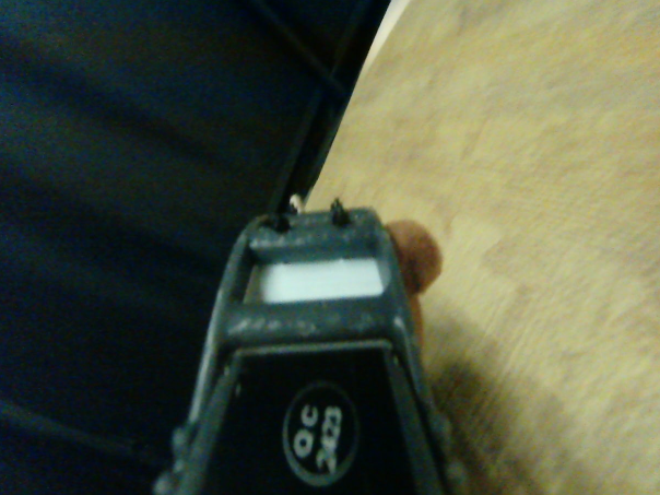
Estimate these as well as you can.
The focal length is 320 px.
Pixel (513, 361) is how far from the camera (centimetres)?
13.4
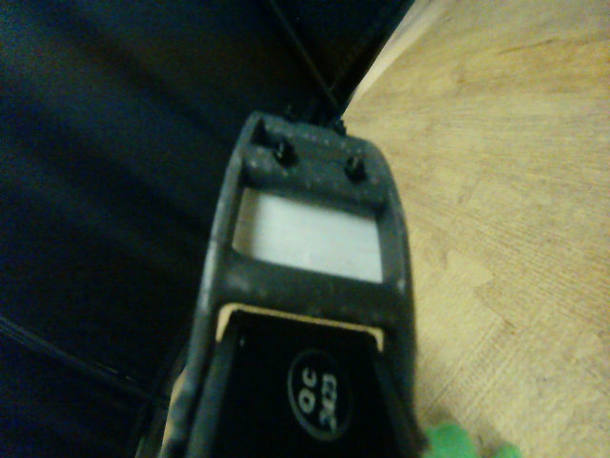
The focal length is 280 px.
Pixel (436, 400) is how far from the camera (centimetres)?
17.2
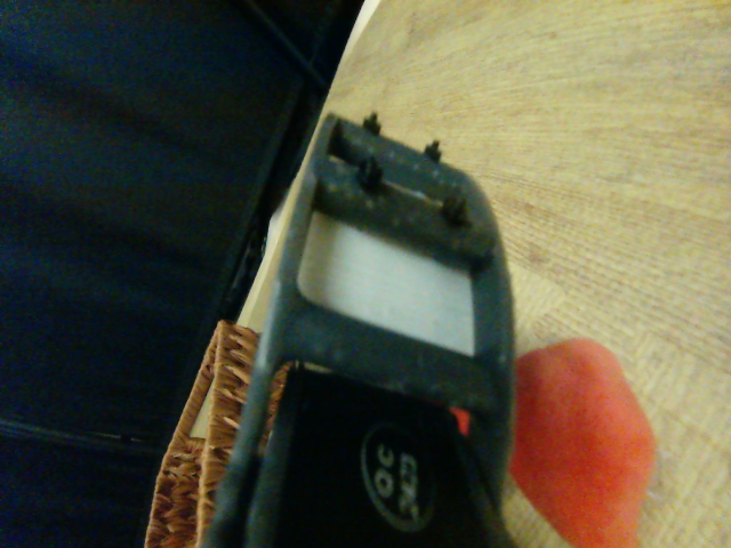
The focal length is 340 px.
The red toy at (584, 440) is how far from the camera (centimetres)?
10.1
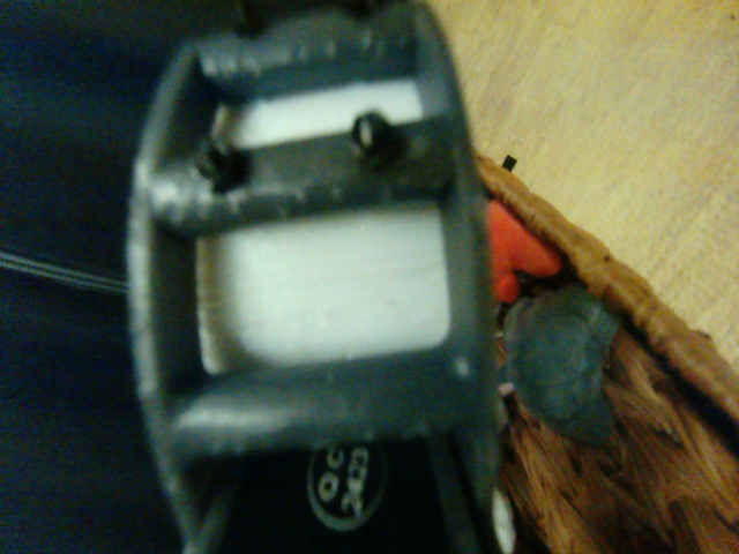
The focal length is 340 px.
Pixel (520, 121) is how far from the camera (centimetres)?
22.5
